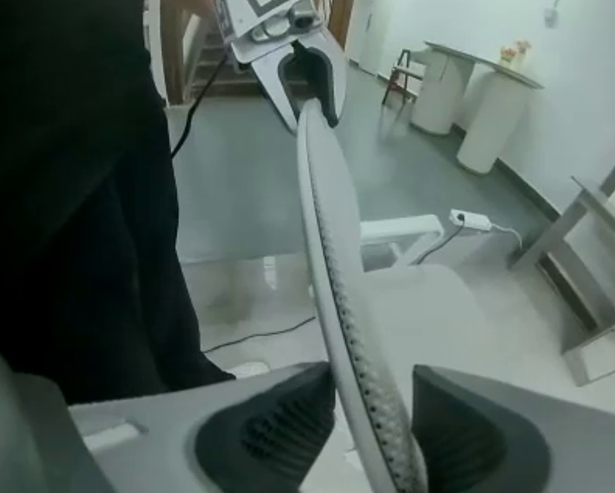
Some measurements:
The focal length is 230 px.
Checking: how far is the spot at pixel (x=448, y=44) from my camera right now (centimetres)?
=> I'd say 181.4 cm.
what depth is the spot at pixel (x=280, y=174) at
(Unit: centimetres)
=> It's about 127.6 cm away.
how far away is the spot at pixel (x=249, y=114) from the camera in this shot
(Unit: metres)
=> 1.900 m, roughly.
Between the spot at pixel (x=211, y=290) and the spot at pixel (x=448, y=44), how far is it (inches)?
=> Close to 126.2 in.
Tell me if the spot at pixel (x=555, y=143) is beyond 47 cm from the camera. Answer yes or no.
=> Yes
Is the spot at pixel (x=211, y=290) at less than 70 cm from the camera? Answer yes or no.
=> No
